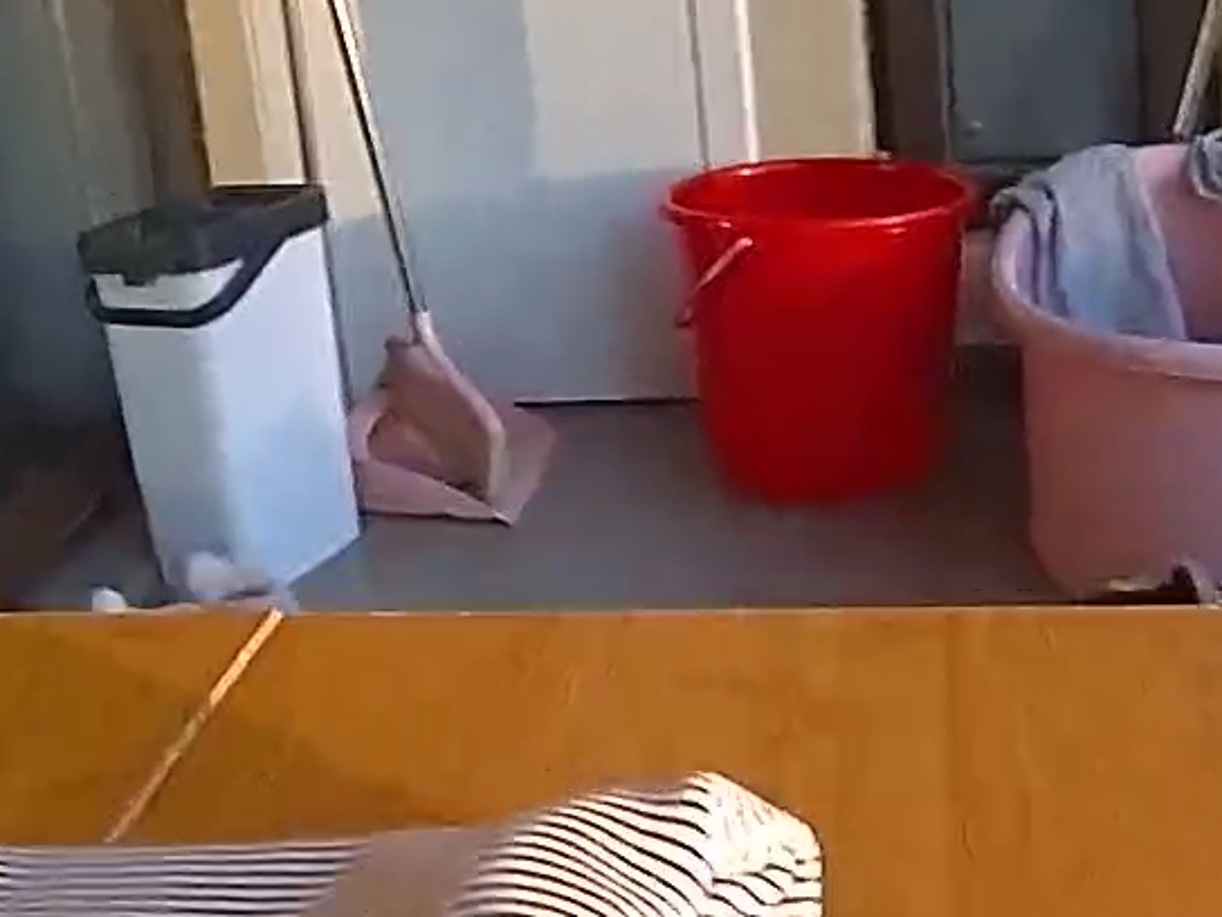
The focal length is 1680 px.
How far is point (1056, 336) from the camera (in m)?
1.36
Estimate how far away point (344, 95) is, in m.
1.82
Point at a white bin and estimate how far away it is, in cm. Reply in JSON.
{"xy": [207, 297], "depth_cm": 151.7}
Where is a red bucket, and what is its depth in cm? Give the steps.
Position in the image: (821, 268)
Edge pixels: (692, 330), (953, 330)
Apparent size = 953 - 692 = 261 px
Real size ~ 27.1 cm
Depth = focal length * real size / apparent size = 1680 * 27.1 / 261 = 174.4 cm
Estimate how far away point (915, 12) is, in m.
1.80
